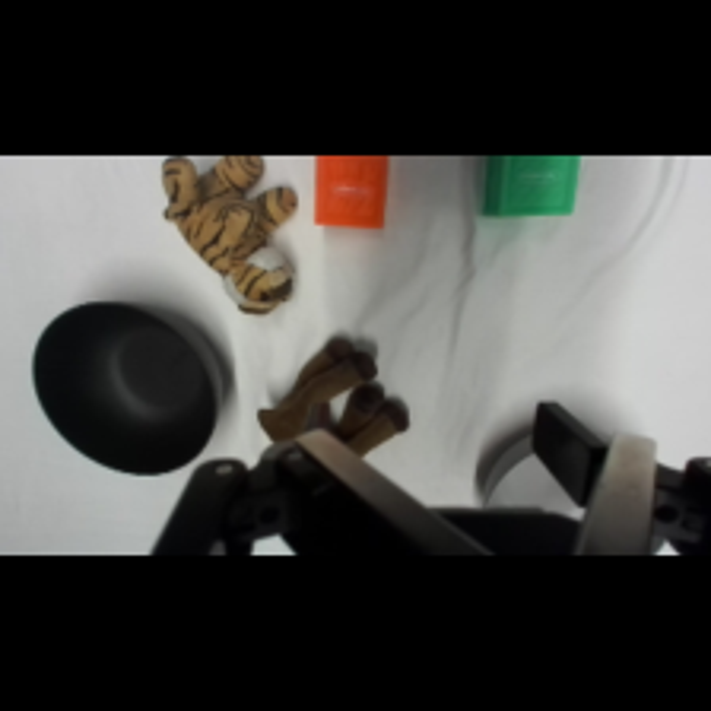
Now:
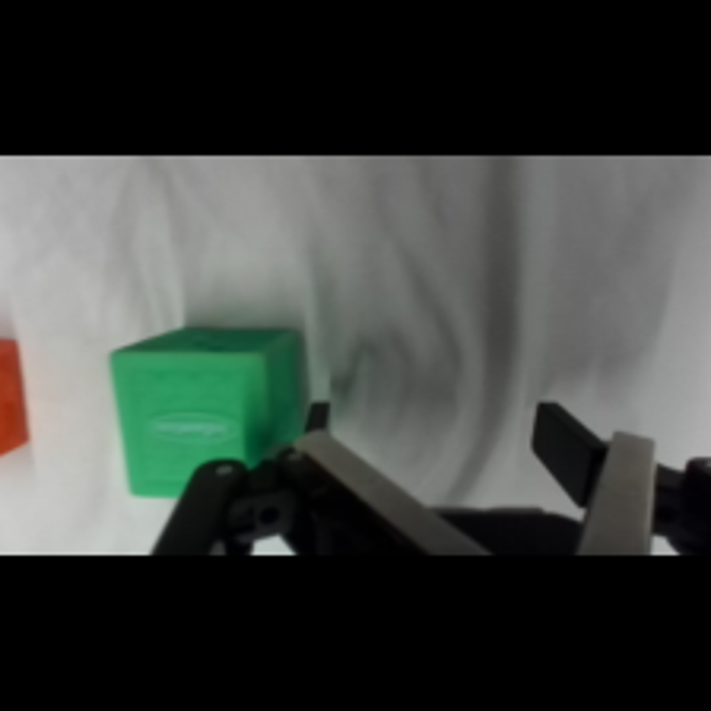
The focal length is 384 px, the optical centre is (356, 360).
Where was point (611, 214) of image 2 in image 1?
out of view
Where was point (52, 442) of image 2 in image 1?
[398, 223]
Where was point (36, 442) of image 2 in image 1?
[389, 223]
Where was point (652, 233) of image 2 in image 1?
out of view
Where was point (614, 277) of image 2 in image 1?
out of view
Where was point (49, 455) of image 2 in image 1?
[395, 231]
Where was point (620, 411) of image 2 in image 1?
out of view
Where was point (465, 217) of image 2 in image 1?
out of view
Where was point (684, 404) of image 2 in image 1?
out of view
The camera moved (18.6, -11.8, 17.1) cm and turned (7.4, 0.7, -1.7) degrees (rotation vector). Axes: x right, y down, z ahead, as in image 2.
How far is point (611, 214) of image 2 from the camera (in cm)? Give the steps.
Same point in image 1: out of view, so can't triangulate
Depth ≈ 15.2 cm
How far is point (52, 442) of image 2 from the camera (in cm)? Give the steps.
Same point in image 1: (398, 223)
Lens distortion: small
Corrected for the turn = (398, 223) rotated by (-7.4, -0.7, 1.7) degrees = (395, 278)
Parallax in x = 395 − 52 = 343 px
Pixels from centre = 395 − 356 = 39 px
Depth = (focal length × move right − pixels from centre × move ahead) / parallax = (384 × 18.6 − 39 × 17.1) / 343 = (7142.4 − 666.9) / 343 = 6475.5 / 343 = 18.9 cm
